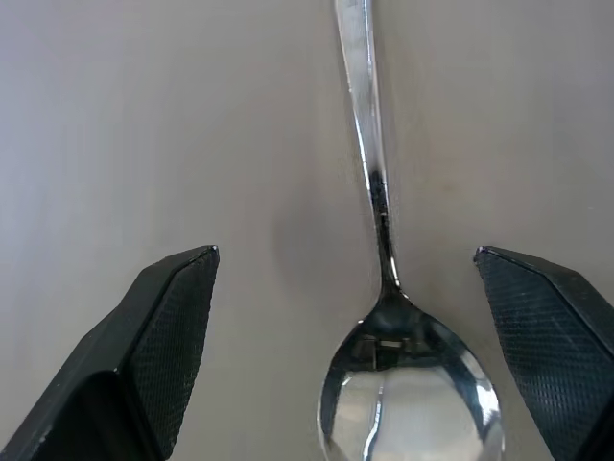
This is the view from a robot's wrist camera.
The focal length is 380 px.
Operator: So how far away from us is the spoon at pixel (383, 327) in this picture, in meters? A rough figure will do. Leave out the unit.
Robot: 0.10
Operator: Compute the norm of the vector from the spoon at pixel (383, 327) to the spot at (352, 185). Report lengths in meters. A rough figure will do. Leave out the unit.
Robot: 0.04
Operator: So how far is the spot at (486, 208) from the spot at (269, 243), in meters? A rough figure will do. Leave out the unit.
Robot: 0.06
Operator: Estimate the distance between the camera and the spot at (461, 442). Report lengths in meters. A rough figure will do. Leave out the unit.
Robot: 0.09
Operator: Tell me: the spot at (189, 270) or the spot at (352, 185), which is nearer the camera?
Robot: spot at (189, 270)
